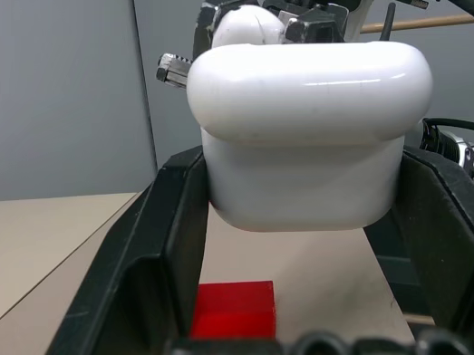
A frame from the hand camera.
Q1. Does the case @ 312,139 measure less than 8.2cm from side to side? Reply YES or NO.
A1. YES

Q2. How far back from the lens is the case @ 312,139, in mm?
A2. 74mm

